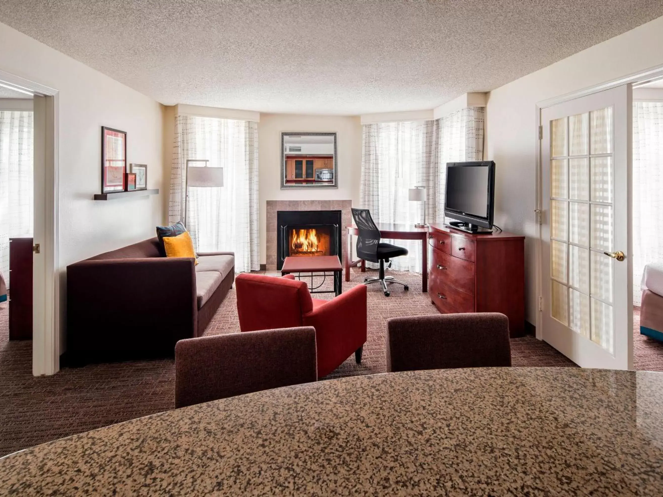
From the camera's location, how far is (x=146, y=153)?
501 cm

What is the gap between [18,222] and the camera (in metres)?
5.48

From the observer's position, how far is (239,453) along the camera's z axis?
0.73 m

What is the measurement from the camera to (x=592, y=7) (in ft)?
7.65

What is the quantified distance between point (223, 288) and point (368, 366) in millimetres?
2183

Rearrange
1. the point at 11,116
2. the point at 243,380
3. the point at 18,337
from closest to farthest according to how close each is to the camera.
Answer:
the point at 243,380, the point at 18,337, the point at 11,116

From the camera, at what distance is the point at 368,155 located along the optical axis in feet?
20.8

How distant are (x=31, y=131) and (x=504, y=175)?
5807mm

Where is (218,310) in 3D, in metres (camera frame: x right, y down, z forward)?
(-1.22, 0.67, 4.51)

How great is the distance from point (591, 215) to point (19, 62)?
4043 mm

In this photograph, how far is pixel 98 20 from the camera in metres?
2.63

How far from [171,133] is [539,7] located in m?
4.71

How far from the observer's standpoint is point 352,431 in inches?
30.9

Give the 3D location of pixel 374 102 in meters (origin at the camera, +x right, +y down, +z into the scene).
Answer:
(0.55, -1.85, 5.26)

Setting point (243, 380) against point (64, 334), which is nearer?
point (243, 380)

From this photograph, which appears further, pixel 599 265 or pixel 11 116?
pixel 11 116

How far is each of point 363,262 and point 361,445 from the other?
5690 mm

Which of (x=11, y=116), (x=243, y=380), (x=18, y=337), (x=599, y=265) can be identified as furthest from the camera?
(x=11, y=116)

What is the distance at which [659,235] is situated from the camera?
4521mm

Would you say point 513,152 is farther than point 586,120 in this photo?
Yes

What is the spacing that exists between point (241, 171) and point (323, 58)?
3.06m

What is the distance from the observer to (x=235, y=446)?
2.46 feet

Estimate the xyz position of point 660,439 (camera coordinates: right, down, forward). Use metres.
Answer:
(0.61, 0.35, 0.76)
